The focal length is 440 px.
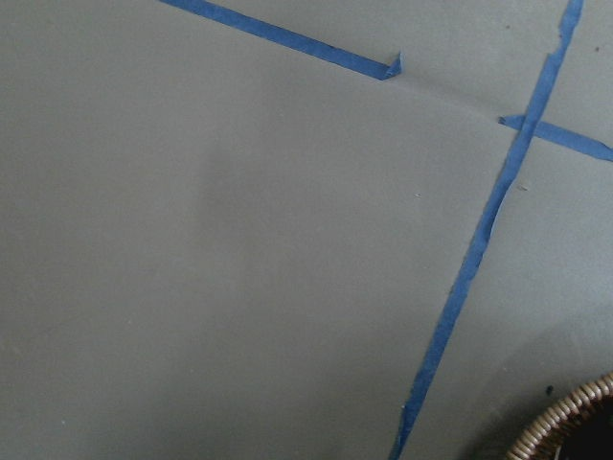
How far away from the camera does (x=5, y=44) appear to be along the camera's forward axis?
0.977ft

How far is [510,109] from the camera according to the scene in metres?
0.271

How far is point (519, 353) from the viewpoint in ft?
0.884

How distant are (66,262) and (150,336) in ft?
0.248

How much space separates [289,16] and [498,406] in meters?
0.276

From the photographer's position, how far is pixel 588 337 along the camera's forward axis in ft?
0.874

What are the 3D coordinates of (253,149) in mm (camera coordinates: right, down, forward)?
(-35, -51, 284)

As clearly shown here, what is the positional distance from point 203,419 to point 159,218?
0.437 feet

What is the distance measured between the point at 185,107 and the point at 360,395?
0.215 metres

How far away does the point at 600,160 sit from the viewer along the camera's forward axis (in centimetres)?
26.6

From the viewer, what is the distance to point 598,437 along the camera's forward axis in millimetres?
246

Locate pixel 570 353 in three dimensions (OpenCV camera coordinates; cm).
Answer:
(15.9, 7.5, 26.7)

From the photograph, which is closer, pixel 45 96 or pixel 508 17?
pixel 508 17

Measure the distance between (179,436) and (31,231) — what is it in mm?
168

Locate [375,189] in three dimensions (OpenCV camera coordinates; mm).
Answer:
(43, -25, 277)

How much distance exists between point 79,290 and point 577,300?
12.41 inches

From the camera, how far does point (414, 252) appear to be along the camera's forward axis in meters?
0.275

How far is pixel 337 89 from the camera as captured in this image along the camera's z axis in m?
0.279

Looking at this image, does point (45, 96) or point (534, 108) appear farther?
point (45, 96)

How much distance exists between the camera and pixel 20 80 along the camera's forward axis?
0.973 feet

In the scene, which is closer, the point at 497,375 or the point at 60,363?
the point at 497,375
